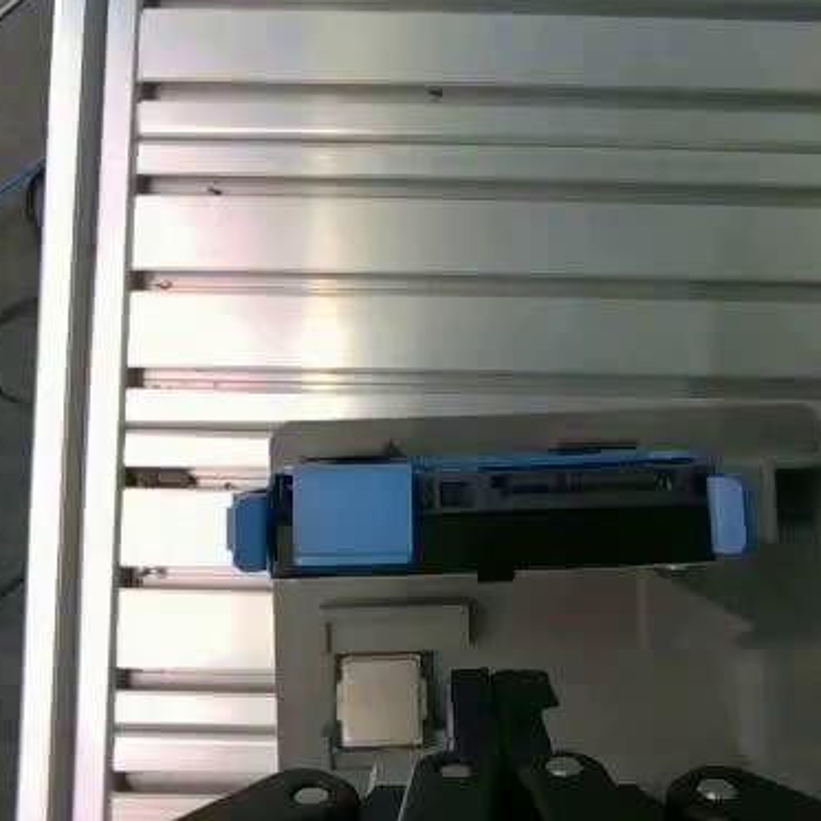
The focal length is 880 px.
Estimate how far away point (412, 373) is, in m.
0.355
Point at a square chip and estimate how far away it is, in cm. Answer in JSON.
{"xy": [379, 701], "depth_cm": 32.6}
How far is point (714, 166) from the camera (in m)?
0.362
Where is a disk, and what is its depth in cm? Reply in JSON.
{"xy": [487, 511], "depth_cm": 19.5}
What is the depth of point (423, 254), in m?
0.359
